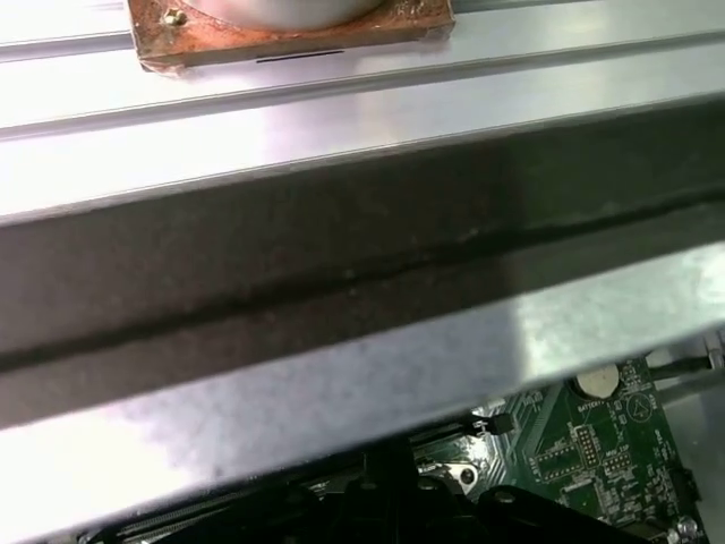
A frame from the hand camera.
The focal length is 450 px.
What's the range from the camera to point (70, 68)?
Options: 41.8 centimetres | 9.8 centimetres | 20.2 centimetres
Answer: 20.2 centimetres
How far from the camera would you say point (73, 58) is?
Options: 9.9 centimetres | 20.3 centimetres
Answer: 20.3 centimetres
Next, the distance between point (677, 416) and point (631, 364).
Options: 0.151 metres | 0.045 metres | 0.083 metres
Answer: 0.045 metres
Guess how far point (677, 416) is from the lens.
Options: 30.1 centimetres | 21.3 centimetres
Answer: 21.3 centimetres
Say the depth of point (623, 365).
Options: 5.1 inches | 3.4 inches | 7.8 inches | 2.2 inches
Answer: 7.8 inches
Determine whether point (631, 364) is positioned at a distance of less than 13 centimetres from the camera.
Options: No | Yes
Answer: No
